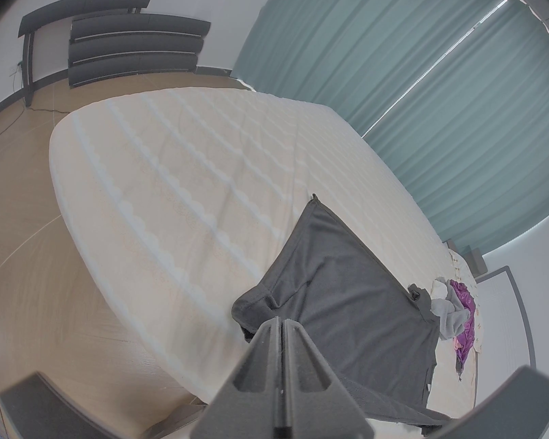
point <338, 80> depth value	125 cm
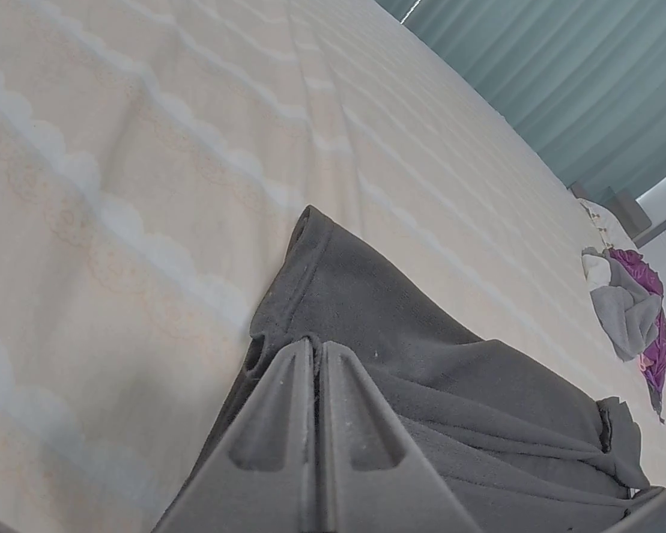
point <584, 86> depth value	110 cm
